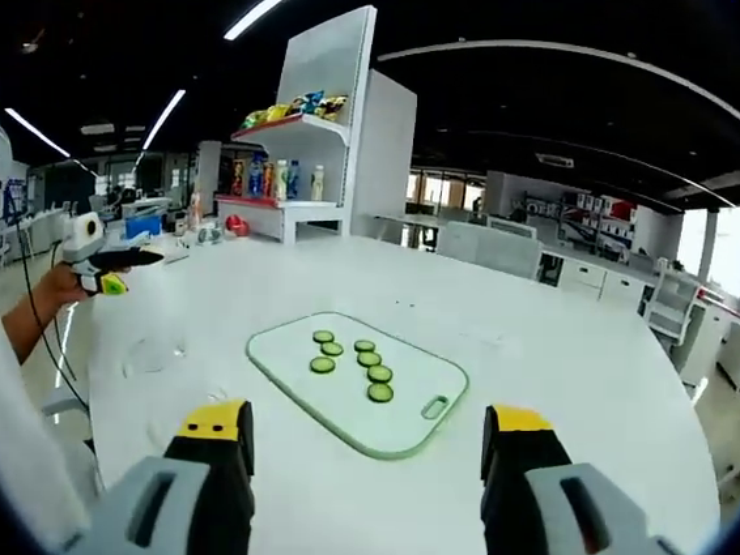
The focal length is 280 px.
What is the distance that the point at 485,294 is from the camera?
28.07 inches

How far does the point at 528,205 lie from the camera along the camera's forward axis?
4.854 m

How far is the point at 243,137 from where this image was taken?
131.0 centimetres

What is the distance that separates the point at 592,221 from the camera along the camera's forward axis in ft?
13.138

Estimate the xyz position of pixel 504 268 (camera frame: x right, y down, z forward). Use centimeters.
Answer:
(54.6, -3.7, 103.1)

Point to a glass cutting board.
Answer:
[362, 385]

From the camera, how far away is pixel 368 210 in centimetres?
305.6

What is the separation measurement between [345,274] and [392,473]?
0.590 m

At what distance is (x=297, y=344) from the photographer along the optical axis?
0.391m

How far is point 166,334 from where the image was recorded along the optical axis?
0.352 m

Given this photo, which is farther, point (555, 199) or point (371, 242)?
point (555, 199)

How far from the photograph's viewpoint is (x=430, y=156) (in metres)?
5.374

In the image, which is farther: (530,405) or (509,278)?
(509,278)

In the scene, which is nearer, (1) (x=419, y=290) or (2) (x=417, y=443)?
(2) (x=417, y=443)

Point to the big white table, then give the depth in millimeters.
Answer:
(564, 353), 421 millimeters

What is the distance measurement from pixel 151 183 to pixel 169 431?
7.114m

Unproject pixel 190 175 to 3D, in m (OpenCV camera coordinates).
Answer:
(-4.471, -2.524, 5.447)

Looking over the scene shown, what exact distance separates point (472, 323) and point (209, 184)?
23.369ft

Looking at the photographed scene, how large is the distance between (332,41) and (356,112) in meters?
0.568
